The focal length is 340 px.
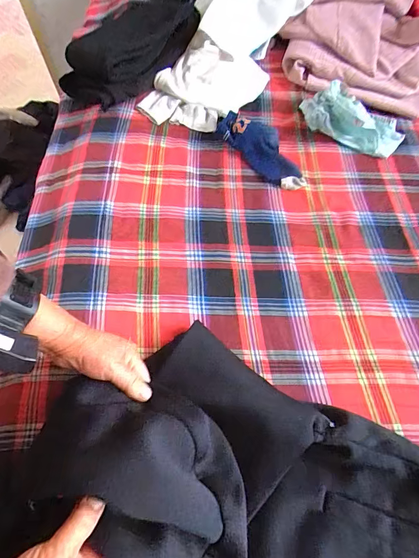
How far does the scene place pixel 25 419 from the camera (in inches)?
16.10

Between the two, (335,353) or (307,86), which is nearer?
(335,353)

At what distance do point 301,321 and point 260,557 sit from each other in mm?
274

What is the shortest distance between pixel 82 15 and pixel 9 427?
1048mm

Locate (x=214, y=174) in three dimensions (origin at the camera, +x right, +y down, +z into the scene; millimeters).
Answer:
(8, -187, 614)

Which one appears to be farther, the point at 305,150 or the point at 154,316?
the point at 305,150

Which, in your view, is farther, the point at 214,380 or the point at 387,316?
the point at 387,316

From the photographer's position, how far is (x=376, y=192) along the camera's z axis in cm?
60.3

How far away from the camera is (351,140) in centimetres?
64.0

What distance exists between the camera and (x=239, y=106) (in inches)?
28.53

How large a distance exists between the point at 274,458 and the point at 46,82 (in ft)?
5.668

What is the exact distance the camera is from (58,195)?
1.945 feet

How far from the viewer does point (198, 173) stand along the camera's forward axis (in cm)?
61.0

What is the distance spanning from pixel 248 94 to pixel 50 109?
0.977 meters

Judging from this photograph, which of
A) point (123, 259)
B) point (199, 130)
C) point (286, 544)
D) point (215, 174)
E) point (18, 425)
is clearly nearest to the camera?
point (286, 544)

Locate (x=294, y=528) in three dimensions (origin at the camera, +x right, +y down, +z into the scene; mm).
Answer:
(89, 261, 360)

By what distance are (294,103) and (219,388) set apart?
0.597 meters

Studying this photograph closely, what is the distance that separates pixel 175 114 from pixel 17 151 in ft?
2.517

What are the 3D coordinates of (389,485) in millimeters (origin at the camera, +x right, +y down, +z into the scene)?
(195, 224, 372)

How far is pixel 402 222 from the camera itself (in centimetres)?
56.7

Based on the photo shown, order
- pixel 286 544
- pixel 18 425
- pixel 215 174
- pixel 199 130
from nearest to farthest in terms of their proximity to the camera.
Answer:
pixel 286 544 < pixel 18 425 < pixel 215 174 < pixel 199 130

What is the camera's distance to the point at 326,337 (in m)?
0.478

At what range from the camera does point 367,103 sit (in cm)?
68.7
